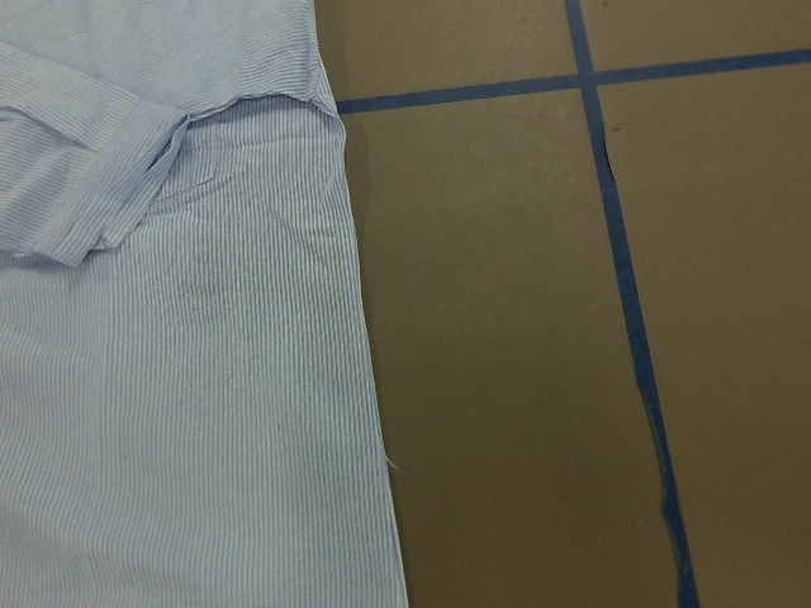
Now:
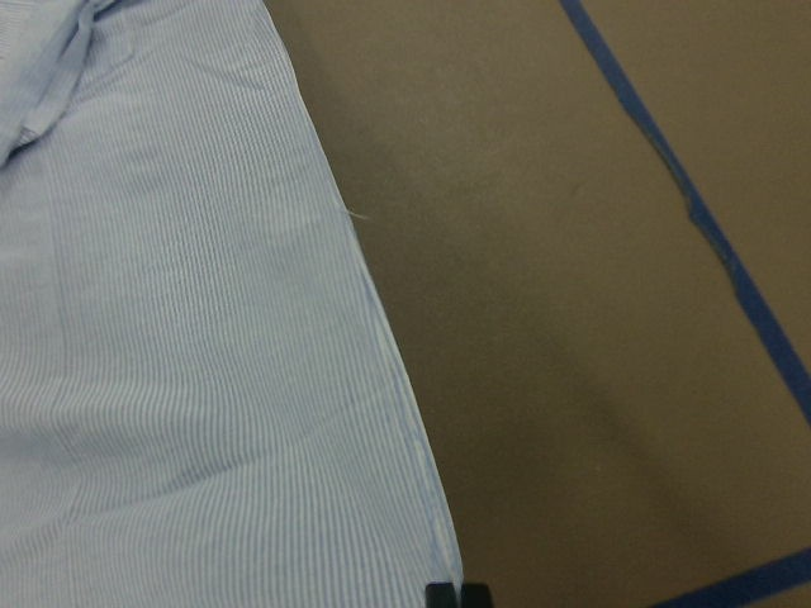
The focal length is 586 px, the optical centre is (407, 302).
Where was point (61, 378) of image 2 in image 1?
[91, 491]
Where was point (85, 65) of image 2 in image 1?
[169, 174]
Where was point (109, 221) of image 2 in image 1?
[160, 346]
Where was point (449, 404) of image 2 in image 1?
out of view
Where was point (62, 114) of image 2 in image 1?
[138, 223]
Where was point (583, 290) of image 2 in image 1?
[549, 549]
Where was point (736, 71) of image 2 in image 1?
[748, 375]
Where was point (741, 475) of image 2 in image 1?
out of view
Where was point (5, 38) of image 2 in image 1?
[101, 123]
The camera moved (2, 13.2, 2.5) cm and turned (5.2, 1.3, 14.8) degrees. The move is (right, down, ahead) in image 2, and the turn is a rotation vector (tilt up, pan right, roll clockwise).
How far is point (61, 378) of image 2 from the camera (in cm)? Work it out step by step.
Same point in image 1: (91, 491)
Lens distortion: small
With the camera's turn undone = (91, 491) rotated by (-5.2, -1.3, -14.8) degrees = (130, 635)
Parallax in y = 635 - 378 = 257 px
Pixels from centre = 635 - 302 = 333 px
Depth = (focal length * move down - pixels from centre * move ahead) / parallax = (586 * 13.2 - 333 * 2.5) / 257 = (7735.2 - 832.5) / 257 = 6902.7 / 257 = 26.9 cm
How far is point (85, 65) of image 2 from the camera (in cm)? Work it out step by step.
Same point in image 1: (169, 174)
Lens distortion: small
With the camera's turn undone = (169, 174) rotated by (-5.2, -1.3, -14.8) degrees = (138, 293)
Parallax in y = 293 - 65 = 228 px
Pixels from centre = 293 - 302 = -9 px
Depth = (focal length * move down - pixels from centre * move ahead) / parallax = (586 * 13.2 - (-9) * 2.5) / 228 = (7735.2 - (-22.5)) / 228 = 7757.7 / 228 = 34.0 cm
